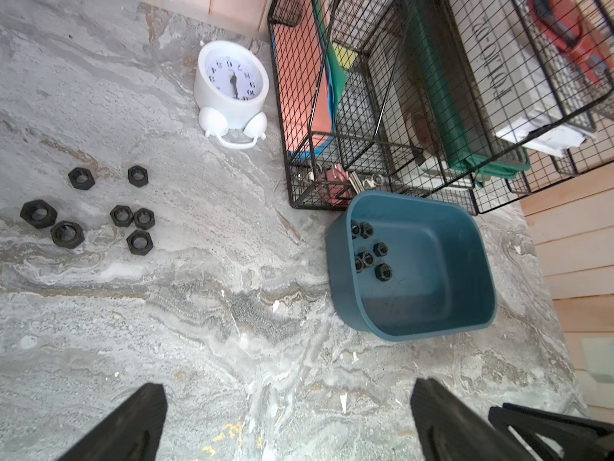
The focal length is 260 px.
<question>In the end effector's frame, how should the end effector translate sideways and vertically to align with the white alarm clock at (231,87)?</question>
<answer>0.069 metres to the left and 0.099 metres up.</answer>
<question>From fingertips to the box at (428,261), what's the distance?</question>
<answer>0.386 metres.</answer>
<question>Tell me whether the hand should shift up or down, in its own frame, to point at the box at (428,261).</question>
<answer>Down.</answer>
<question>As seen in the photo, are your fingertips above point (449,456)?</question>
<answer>Yes.</answer>
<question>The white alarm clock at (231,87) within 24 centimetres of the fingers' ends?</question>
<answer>No.</answer>
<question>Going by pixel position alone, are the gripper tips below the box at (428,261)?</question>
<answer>Yes.</answer>
